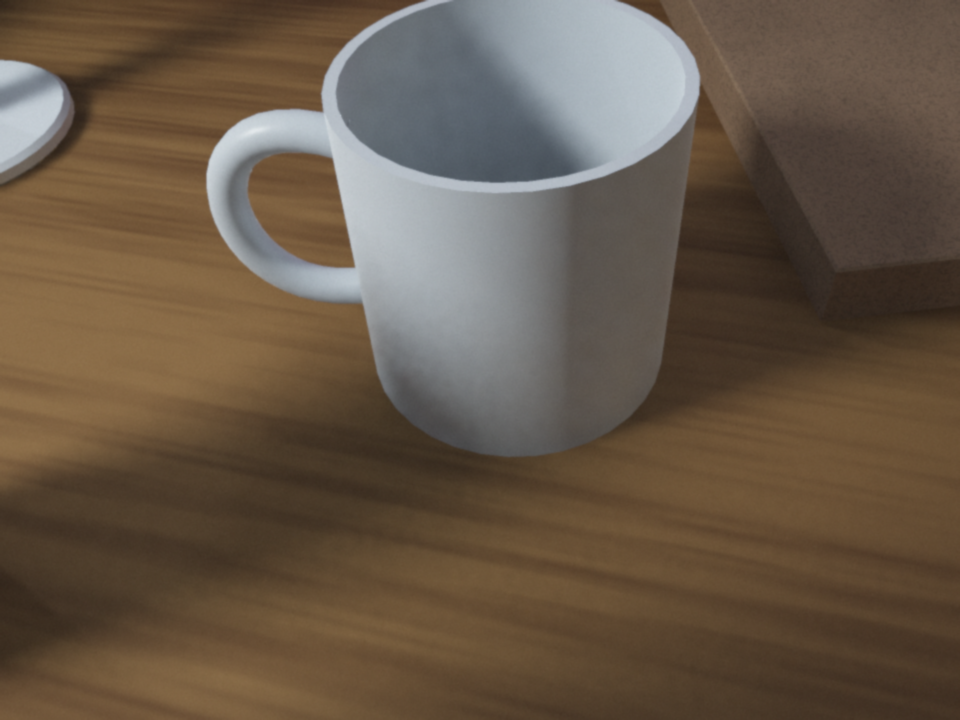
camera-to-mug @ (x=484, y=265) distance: 7.4 in
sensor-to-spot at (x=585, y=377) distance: 8.6 in
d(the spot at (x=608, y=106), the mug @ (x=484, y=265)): 3.0 in
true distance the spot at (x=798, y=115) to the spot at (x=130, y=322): 8.7 in
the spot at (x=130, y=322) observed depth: 10.9 in
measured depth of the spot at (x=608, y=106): 9.4 in
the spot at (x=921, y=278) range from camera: 10.0 in
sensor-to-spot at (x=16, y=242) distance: 12.1 in
